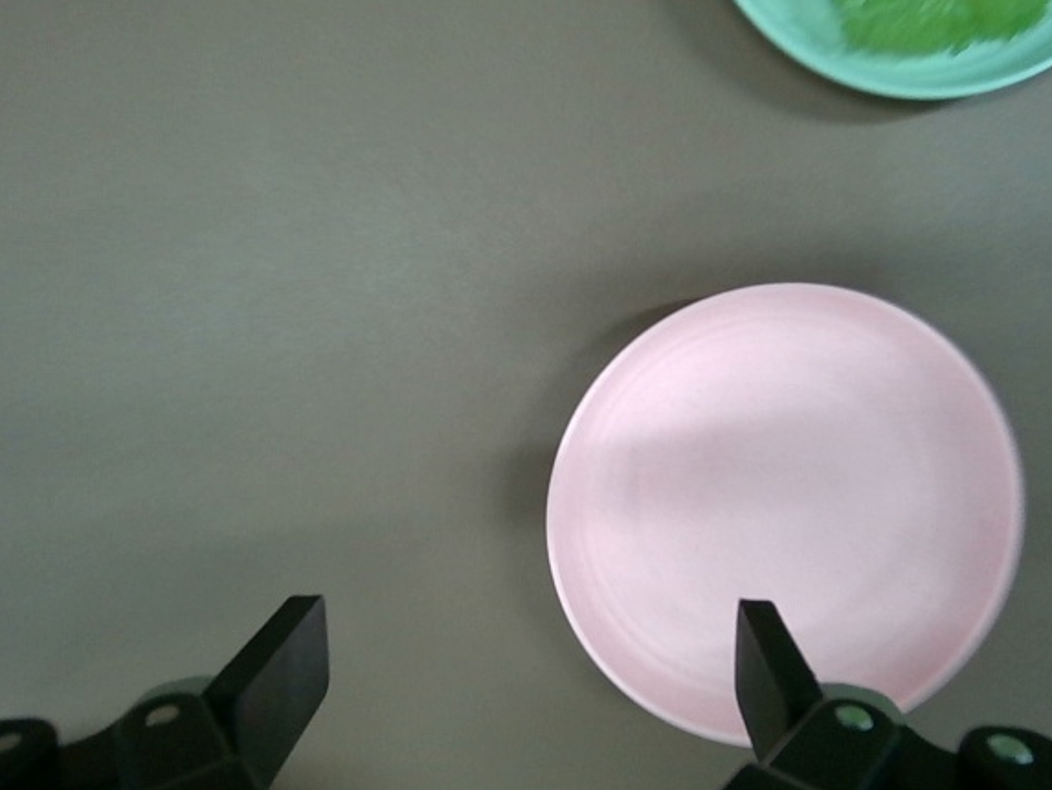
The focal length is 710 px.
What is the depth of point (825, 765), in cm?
9.3
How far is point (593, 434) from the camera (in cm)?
30.6
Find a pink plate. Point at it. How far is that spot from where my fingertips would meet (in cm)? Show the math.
Where the fingertips would meet: at (530, 642), depth ≈ 16.4 cm
Pink plate: at (792, 447), depth ≈ 31.8 cm
Forward = object depth − fingertip depth = 31.8 − 16.4 = 15.4 cm
Right of the fingertips ≈ 10.8 cm
Down from the fingertips ≈ -2.9 cm
Total distance = √(forward² + right² + down²) = √(15.4² + 10.8² + (-2.9)²) = 19.0 cm
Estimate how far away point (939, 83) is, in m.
0.29
